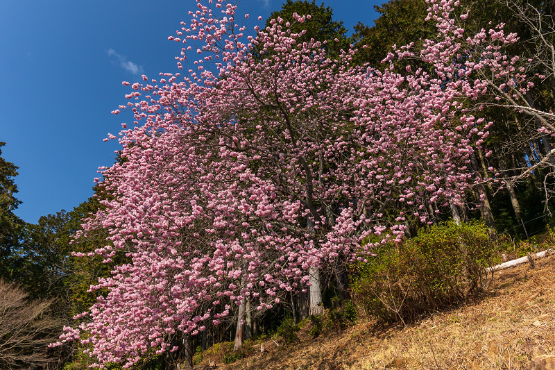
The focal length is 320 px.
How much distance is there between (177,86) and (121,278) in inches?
213

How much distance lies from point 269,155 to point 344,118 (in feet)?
11.3

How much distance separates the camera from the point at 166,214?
6.23 metres

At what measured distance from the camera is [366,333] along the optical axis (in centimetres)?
689

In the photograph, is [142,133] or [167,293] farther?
[142,133]

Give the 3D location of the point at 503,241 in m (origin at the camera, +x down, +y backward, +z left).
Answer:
(1.76, -9.87, -6.99)

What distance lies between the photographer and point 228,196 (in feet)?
21.5

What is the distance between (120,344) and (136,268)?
1.47 m

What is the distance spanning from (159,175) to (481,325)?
7.74 meters

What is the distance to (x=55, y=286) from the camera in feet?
81.0

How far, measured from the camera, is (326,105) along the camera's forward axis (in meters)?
11.5

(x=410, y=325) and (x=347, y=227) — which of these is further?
(x=347, y=227)

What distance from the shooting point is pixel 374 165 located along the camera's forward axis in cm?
1034

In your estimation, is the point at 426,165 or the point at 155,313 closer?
the point at 155,313

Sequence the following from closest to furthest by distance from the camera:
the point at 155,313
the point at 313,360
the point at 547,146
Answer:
1. the point at 155,313
2. the point at 313,360
3. the point at 547,146

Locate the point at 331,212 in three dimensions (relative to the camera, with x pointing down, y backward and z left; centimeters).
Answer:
(88, -1015, -173)

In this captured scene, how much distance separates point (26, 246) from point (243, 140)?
23695 mm

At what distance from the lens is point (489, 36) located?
12.2 meters

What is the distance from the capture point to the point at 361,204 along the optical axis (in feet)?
34.5

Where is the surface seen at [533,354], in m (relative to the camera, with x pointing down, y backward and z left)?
(1.86, -3.50, -2.81)

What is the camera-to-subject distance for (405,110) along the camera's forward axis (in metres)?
8.90

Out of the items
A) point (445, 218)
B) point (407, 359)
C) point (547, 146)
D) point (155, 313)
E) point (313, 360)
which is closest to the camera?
point (407, 359)

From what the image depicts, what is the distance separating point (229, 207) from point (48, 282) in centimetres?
2579
